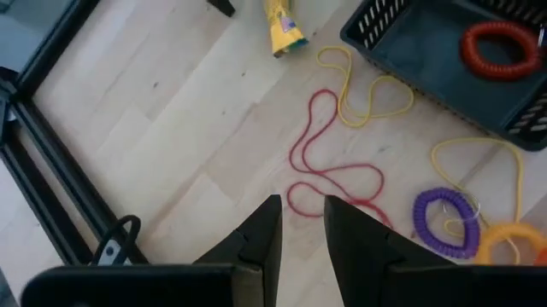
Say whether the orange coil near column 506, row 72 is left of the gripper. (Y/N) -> N.
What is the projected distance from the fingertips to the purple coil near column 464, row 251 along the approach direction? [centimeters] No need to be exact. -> Approx. 7 cm.
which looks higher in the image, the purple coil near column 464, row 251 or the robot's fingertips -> The robot's fingertips.
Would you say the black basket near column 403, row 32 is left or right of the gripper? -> Right.
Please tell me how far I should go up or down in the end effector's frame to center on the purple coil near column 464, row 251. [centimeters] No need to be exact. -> Down by 8 cm.
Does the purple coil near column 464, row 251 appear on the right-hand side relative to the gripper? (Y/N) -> Y.
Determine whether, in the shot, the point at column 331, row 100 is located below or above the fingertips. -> Above.
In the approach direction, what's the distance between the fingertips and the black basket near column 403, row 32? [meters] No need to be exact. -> Approx. 0.18 m.
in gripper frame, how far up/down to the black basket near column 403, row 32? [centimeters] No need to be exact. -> Up by 8 cm.
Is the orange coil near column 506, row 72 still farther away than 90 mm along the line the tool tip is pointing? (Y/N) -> Y.
